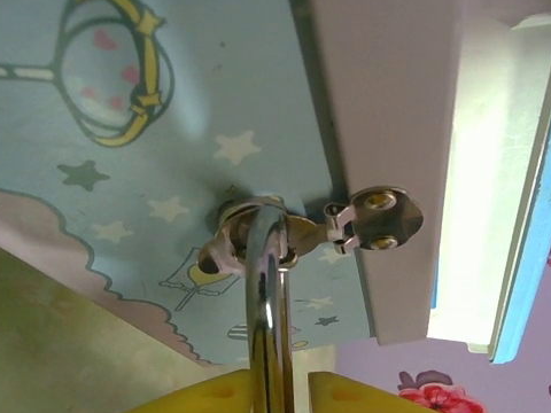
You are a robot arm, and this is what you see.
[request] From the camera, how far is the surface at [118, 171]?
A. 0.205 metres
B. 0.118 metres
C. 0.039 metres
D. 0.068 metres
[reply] D
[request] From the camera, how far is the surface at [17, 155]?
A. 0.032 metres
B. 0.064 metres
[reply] B
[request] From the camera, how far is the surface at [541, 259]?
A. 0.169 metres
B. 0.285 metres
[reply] B
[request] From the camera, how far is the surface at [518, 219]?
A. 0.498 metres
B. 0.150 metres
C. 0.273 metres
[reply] C
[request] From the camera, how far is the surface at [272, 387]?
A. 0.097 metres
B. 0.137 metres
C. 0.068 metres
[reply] C
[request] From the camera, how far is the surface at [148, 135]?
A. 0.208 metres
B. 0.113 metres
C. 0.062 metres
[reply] C
